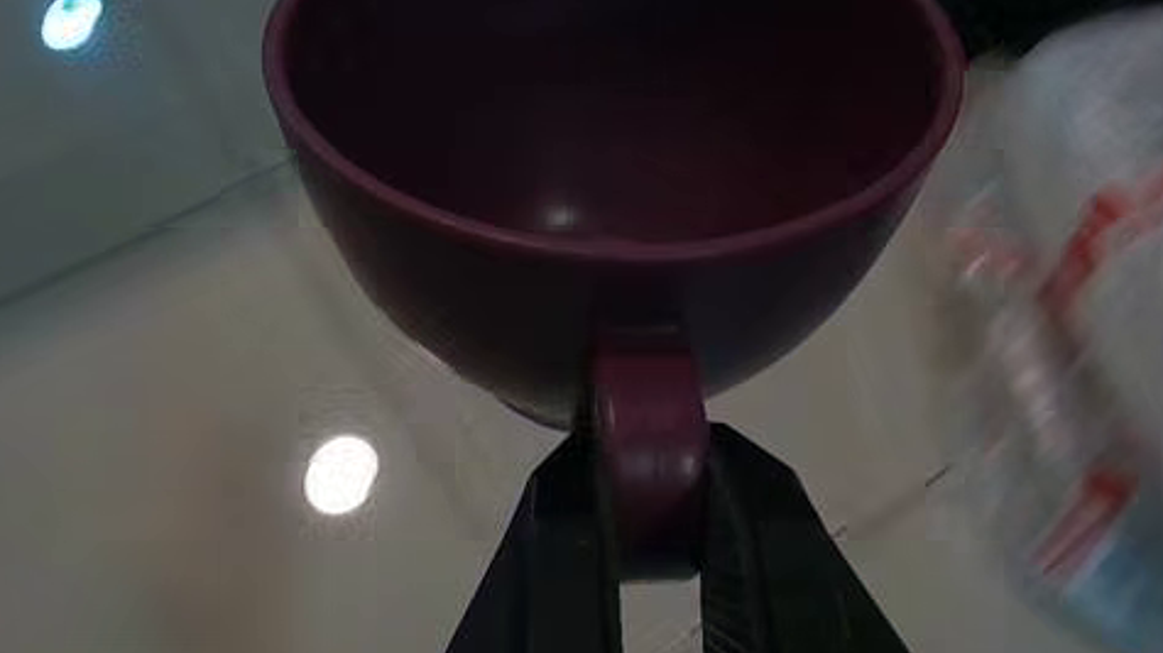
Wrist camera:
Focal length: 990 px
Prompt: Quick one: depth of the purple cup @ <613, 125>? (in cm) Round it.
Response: About 17 cm.

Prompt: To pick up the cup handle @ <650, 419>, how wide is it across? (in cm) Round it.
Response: About 1 cm.

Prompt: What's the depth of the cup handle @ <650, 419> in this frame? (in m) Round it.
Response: About 0.09 m.

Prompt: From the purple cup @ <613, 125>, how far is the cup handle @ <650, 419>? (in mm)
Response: About 92 mm.

